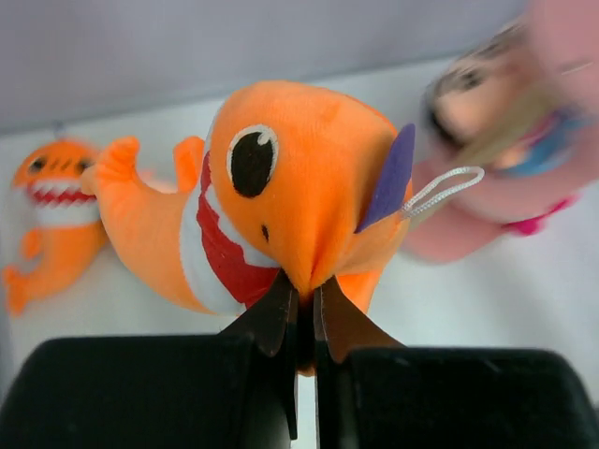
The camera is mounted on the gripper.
1. From this vantage point, how far off is pixel (284, 75)? Give it in cm. Just the number.
70.9
2. Depth to pixel (223, 340), please. Give it in cm. Just the number.
3.5
3. Depth estimate for pixel (24, 311), please. Give it in cm. Just the number.
46.5
4. how far between pixel (24, 311) and pixel (320, 305)
Give it in cm. Just the number.
52.6
5. How far is pixel (118, 66) to pixel (223, 340)? Give it in cm. Just the number.
63.6
6. Please report the distance between the lens and pixel (396, 21). Give it in cm. Just the number.
69.9
7. Is pixel (320, 305) or pixel (118, 66) the nearer one?
pixel (320, 305)
